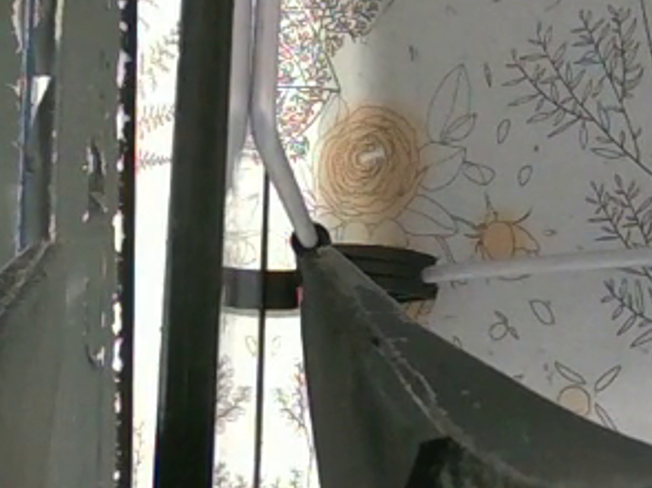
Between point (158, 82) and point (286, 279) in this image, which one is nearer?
point (286, 279)

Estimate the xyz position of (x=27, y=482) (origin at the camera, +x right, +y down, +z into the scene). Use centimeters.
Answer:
(-3.6, 2.9, 11.4)

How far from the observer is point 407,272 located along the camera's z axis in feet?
0.942

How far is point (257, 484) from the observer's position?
32.8cm

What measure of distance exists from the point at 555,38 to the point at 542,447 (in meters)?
0.231

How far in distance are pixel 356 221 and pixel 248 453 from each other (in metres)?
0.086

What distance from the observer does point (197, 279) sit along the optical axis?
0.108 meters

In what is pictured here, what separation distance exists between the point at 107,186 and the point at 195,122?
0.938 feet

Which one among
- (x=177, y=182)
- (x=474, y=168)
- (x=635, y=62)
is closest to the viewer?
(x=177, y=182)

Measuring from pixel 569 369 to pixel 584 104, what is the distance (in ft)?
0.245

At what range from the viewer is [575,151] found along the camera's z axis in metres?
0.284

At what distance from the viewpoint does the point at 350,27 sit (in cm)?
33.3

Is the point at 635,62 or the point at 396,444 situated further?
the point at 635,62

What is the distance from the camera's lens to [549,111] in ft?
0.949

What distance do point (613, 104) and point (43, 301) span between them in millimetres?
201

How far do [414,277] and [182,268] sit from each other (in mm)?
186

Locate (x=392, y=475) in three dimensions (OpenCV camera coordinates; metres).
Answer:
(0.005, 0.020, 0.087)

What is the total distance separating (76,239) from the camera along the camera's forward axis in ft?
1.289

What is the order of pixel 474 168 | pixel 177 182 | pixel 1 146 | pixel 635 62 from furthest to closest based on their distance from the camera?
1. pixel 1 146
2. pixel 474 168
3. pixel 635 62
4. pixel 177 182

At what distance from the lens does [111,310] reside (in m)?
0.376

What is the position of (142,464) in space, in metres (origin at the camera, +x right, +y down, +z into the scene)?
(-0.069, 0.082, 0.358)

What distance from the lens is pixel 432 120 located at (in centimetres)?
31.1
